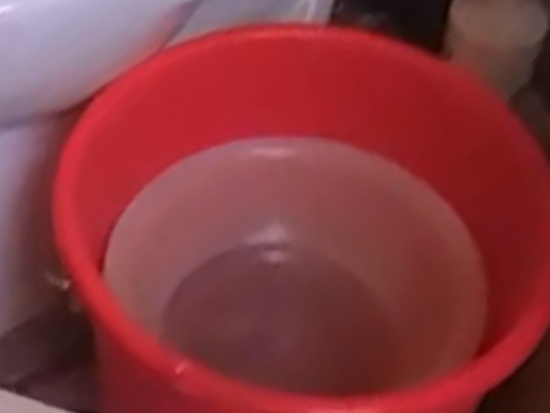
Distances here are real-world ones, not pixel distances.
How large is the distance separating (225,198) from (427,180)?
0.141 m

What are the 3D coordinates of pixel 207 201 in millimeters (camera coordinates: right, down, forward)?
(-48, -3, 873)

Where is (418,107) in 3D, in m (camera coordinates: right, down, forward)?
(0.094, -0.065, 0.821)

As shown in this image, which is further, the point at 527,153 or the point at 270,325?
the point at 270,325

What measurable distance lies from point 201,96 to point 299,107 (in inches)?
2.57

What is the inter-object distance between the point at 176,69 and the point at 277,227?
0.429ft

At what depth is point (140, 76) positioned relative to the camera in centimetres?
81.3

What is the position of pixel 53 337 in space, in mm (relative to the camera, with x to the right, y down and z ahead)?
(-146, 86, 808)

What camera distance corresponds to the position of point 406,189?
2.767 ft

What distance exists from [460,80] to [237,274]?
205 millimetres

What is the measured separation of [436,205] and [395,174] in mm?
35

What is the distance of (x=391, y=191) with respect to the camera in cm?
84.5

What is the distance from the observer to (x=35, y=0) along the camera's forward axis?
822 millimetres

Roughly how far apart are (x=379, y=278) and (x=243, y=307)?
3.82 inches

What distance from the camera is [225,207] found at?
870mm

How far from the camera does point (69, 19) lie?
2.682ft

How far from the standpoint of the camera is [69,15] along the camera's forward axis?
0.819 meters

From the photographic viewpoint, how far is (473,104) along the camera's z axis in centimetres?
80.3

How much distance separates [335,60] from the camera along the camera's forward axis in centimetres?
81.9
